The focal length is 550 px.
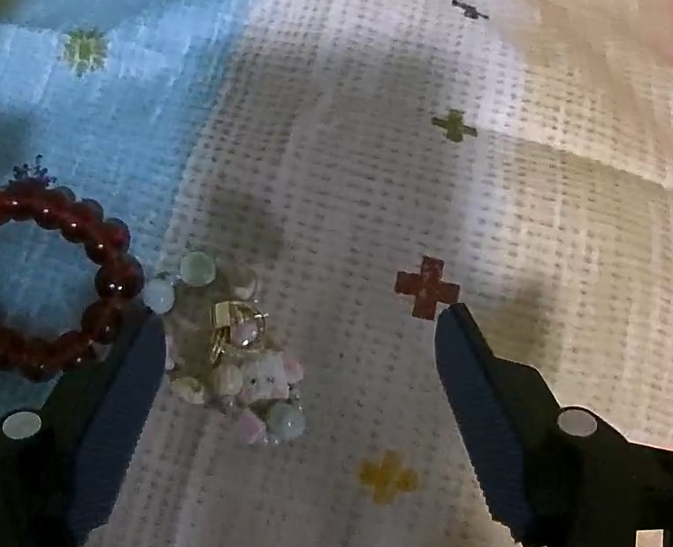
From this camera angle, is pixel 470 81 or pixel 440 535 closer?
pixel 440 535

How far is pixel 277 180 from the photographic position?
17.5cm

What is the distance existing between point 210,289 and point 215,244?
0.015 metres

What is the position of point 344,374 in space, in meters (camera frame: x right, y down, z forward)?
(0.002, 0.030, 0.159)

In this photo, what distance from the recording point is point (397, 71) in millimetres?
188

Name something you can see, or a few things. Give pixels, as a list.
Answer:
- red bead bracelet (35,278)
- pale charm bracelet (235,361)

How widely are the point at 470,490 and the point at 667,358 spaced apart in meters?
0.085

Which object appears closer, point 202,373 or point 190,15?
point 202,373

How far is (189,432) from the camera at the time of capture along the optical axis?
152mm

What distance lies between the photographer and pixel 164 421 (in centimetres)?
15.2

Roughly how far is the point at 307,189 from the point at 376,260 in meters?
0.032

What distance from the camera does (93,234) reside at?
0.164m

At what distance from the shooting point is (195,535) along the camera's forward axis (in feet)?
0.469

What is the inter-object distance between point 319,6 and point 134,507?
190 mm

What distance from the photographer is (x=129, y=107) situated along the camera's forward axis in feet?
0.589

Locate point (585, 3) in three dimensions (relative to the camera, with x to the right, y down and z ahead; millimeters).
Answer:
(118, -119, 210)

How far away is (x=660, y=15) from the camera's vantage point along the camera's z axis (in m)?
0.215

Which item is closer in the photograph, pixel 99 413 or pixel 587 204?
pixel 99 413
